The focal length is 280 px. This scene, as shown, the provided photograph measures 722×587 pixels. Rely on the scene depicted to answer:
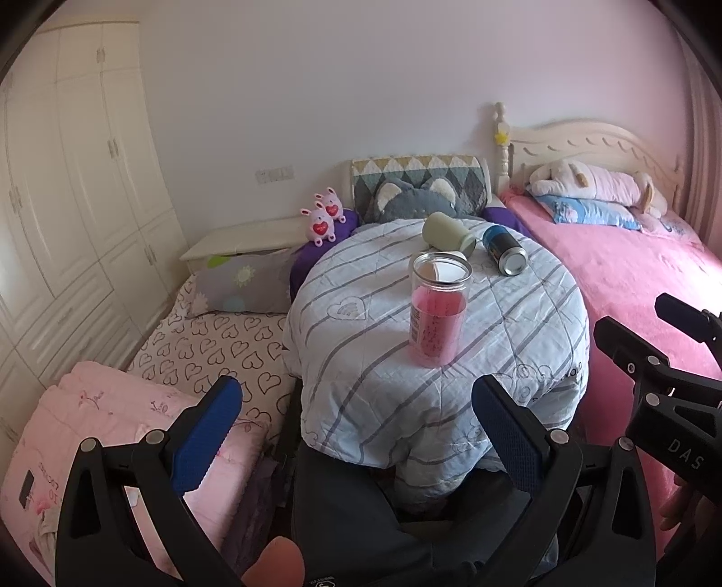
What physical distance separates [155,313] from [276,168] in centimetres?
131.7

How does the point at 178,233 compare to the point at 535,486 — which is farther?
the point at 178,233

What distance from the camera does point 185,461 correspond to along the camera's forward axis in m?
0.062

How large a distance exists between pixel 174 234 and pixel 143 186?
0.481 meters

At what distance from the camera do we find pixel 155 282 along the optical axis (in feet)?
5.325

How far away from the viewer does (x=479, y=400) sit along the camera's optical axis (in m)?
0.104

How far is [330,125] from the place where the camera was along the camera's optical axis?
4.288ft

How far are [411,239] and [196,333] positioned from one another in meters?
1.074

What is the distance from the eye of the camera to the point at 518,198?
1222 mm

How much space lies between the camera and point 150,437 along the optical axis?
6.3 cm

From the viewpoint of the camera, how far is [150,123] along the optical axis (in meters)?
1.331

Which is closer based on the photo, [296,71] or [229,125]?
[296,71]

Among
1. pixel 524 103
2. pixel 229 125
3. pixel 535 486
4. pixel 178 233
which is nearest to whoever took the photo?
pixel 535 486

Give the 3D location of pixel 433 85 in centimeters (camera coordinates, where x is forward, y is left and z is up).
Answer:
(107.5, -39.9, 108.2)

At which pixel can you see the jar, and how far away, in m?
(439, 312), 0.294 m

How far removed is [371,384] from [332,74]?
4.962ft

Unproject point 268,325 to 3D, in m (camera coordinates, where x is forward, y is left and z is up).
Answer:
(1.132, 0.368, -0.117)

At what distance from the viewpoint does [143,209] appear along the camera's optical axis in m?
1.453
